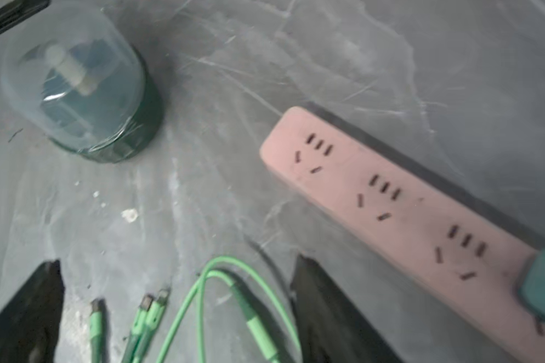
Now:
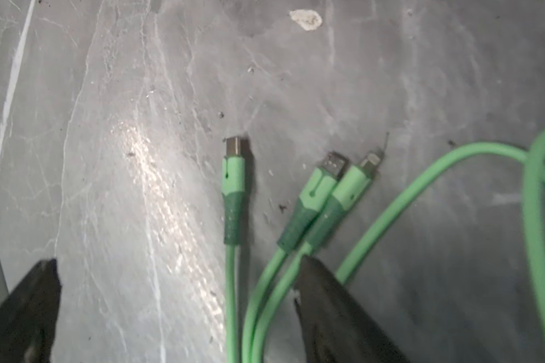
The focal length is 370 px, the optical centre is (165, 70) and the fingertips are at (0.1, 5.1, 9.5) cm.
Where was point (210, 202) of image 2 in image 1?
[83, 349]
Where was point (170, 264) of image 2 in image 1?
out of view
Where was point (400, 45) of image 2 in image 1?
[173, 223]
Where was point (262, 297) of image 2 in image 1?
out of view
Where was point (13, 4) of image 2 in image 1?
out of view
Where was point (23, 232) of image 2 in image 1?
out of view
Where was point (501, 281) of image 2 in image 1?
[224, 348]
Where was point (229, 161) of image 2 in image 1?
[92, 316]
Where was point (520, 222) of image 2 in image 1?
[228, 311]
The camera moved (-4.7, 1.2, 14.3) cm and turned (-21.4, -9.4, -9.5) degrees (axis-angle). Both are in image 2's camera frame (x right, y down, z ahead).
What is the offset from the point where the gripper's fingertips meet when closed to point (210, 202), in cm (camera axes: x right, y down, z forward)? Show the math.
In image 1: (83, 349)
Lens distortion: small
Without the rotation = (83, 349) rotated by (21.4, 9.4, 9.5) degrees = (127, 161)
Parallax in x = 127 - 210 = -83 px
Pixels from centre = 127 - 165 = -38 px
Depth = (focal length * move right - pixels from centre * move ahead) / parallax = (370 * (-4.7) - (-38) * 14.3) / (-83) = (-1739 - (-543.4)) / (-83) = -1195.6 / (-83) = 14.4 cm
Right of the camera ≈ 1.8 cm
Down from the camera ≈ 4.8 cm
Offset = (right, down, depth) - fingertips = (1.8, 4.8, 14.4) - (0.1, 5.1, 9.5) = (1.7, -0.3, 4.9) cm
Between the fingers? no
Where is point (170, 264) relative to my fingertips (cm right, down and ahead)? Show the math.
In image 1: out of view, so can't triangulate
Depth ≈ 15.5 cm
Right of the camera ≈ 0.2 cm
Down from the camera ≈ 7.6 cm
Offset = (right, down, depth) - fingertips = (0.2, 7.6, 15.5) - (0.1, 5.1, 9.5) = (0.1, 2.5, 6.0) cm
Between the fingers? no
